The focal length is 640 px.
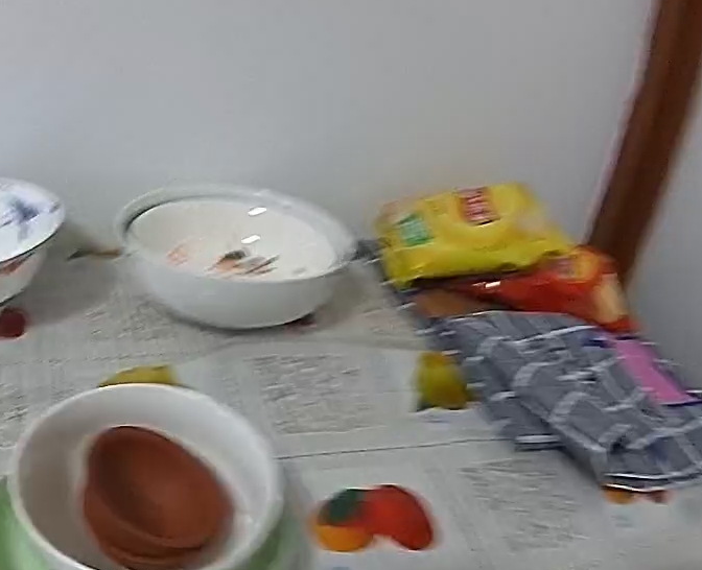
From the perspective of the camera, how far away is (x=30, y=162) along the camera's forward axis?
531 millimetres

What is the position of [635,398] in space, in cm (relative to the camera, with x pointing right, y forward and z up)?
(26.3, 54.3, -8.4)

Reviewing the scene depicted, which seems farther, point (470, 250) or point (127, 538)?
point (470, 250)

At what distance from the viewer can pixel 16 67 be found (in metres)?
0.489

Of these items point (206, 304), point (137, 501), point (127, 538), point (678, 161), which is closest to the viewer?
point (127, 538)

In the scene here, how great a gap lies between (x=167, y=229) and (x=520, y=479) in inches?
14.53

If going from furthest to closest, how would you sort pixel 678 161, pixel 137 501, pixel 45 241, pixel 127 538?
pixel 678 161, pixel 45 241, pixel 137 501, pixel 127 538

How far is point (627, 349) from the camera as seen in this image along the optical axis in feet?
1.967

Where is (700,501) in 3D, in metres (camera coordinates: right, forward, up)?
(0.322, 0.494, -0.162)

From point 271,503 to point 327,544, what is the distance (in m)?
0.093

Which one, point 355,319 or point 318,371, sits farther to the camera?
point 355,319

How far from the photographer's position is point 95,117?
21.35 inches

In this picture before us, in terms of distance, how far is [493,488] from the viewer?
43.1 centimetres

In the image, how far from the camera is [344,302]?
0.604m

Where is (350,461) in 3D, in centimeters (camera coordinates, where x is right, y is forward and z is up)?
(0.1, 41.5, -11.6)

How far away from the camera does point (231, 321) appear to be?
0.487 m

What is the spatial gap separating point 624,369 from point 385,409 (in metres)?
0.250

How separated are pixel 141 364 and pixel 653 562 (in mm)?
409

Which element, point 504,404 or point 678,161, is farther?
point 678,161

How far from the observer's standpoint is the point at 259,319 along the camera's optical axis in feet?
1.623

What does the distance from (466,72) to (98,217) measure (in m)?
0.414

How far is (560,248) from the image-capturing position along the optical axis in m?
0.619

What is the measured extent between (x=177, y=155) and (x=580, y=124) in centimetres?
49.2
